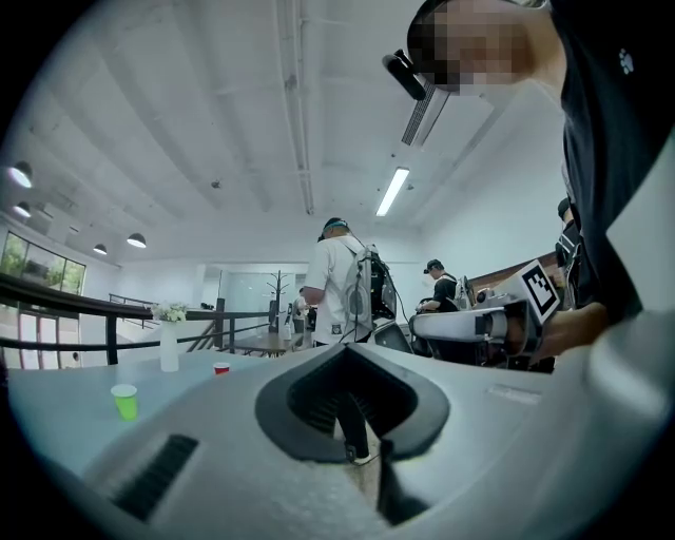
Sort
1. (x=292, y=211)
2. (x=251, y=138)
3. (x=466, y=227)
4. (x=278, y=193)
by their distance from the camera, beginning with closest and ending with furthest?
(x=251, y=138), (x=466, y=227), (x=278, y=193), (x=292, y=211)

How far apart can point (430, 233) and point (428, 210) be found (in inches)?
22.56

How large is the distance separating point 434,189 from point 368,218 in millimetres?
1713

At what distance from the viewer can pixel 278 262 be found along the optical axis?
3.561 metres

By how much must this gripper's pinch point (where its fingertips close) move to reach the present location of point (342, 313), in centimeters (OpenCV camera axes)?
(-1.0, 21.1, 75.6)

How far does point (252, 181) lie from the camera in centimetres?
278.4

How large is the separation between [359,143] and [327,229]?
75.70 inches

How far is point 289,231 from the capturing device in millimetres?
3701

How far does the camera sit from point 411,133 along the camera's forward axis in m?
1.353

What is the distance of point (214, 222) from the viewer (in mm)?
3534

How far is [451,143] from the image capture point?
1425 millimetres

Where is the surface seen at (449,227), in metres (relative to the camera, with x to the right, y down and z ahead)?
(2.285, -0.836, 2.987)

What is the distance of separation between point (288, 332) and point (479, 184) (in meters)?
3.750

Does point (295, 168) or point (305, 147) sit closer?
point (305, 147)

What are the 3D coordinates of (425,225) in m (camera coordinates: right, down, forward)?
(2.153, -1.073, 3.811)

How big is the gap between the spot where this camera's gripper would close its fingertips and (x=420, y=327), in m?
0.088

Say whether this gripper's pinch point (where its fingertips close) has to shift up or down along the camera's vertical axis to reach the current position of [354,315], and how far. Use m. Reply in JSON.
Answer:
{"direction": "down", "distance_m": 0.210}

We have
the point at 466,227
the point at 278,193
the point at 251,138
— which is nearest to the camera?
the point at 251,138

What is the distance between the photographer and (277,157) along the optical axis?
2.366 metres

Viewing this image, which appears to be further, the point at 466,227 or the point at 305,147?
the point at 466,227

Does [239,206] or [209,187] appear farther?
[239,206]

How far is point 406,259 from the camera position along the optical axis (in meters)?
3.840

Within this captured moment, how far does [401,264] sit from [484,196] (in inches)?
91.92

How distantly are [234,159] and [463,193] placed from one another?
4.241m

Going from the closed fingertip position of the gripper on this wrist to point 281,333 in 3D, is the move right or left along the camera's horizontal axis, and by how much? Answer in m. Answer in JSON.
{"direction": "left", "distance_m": 0.852}

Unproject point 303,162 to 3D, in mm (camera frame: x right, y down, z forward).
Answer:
(-652, -1713, 2328)

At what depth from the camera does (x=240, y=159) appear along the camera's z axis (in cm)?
224.3
